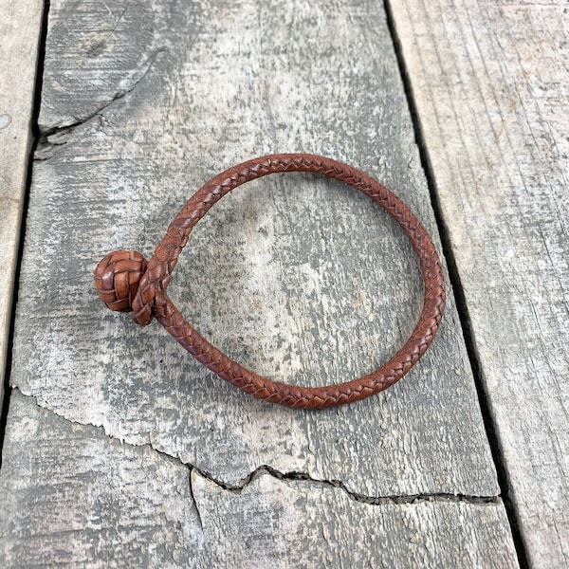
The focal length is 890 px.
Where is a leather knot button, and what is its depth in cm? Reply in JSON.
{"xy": [119, 279], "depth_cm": 21.8}
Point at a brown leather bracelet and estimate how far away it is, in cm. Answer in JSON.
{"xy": [155, 279], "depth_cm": 22.0}
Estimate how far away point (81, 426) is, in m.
0.226
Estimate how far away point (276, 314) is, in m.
0.243
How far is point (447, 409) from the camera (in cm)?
23.6
